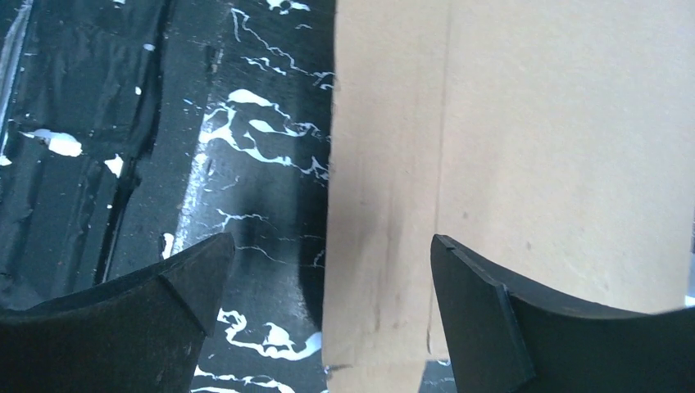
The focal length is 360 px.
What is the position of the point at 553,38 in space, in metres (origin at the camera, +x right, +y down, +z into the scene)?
(0.113, -0.089, 0.194)

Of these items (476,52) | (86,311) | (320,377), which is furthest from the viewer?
(320,377)

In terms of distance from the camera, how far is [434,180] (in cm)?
18.7

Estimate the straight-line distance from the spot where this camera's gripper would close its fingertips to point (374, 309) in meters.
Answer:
0.059

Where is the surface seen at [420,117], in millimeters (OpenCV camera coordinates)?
(38, -43, 183)

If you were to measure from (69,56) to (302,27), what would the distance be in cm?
13.6

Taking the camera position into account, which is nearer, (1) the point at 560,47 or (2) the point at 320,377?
(1) the point at 560,47

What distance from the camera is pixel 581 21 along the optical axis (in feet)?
0.643

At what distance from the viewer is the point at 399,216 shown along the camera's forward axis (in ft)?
0.609

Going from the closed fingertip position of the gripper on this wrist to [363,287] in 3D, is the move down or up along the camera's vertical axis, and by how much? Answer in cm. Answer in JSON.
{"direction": "down", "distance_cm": 2.8}

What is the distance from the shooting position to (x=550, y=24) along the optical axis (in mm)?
192

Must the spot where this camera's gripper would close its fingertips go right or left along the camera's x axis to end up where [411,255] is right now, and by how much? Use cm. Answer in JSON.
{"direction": "right", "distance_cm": 4.1}

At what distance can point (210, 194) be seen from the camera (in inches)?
8.77

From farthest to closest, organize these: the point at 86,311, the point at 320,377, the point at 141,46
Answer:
the point at 320,377 → the point at 141,46 → the point at 86,311

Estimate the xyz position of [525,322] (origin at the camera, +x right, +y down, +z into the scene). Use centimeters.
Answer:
(3.7, 2.5, 7.3)

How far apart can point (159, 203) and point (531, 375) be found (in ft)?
0.709

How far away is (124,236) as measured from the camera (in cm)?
21.7

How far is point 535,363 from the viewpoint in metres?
0.069

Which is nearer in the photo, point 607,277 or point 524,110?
point 524,110

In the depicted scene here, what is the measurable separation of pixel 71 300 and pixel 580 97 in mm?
243

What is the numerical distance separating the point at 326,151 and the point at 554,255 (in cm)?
15.2

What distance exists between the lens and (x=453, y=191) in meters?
0.190

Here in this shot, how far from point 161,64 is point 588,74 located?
252mm

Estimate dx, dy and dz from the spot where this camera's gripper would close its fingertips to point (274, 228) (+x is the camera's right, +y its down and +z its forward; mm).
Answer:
(-41, 1, 84)

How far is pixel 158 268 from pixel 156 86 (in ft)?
0.518

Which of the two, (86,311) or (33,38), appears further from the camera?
(33,38)

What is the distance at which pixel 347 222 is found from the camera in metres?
0.184
